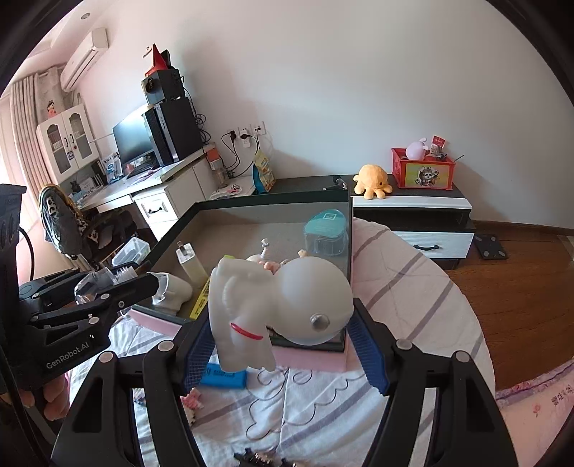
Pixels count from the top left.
### Which sits in front relative to the camera, the bed at (413,287) or the spot at (177,241)?
The bed at (413,287)

### Can you measure the bed at (413,287) to the spot at (347,75)? A rough figure will do.
1155 millimetres

### distance camera the spot at (438,343)
A rough figure will do.
155 millimetres

### What is the direct line distance between the spot at (411,325) and the spot at (378,268)? A rough figure will do.
85 millimetres

